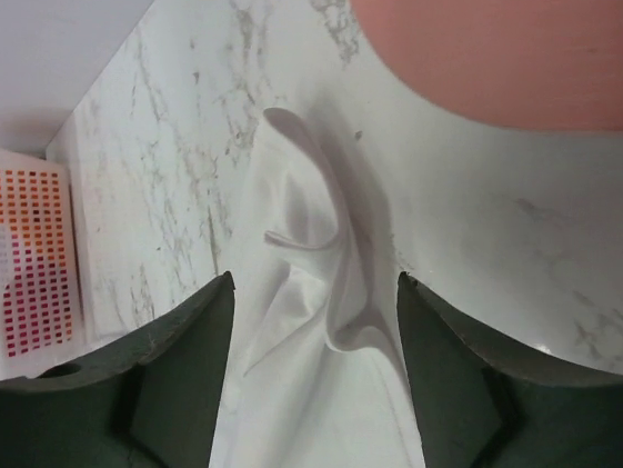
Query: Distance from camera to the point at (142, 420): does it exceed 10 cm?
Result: nope
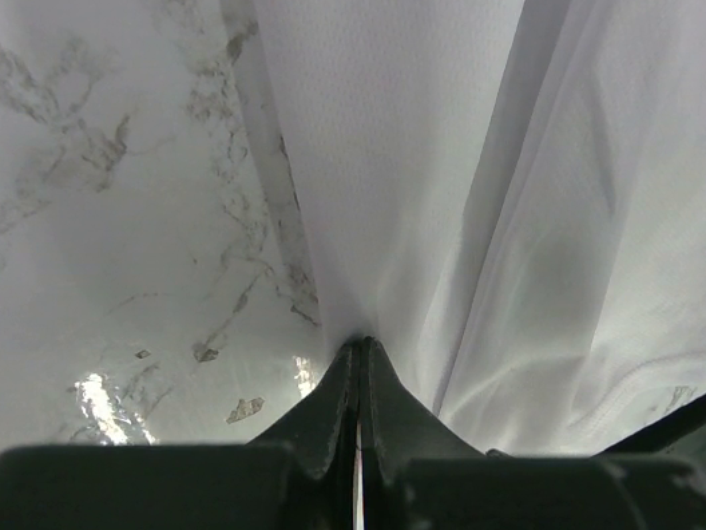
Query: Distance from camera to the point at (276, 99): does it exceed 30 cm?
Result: nope
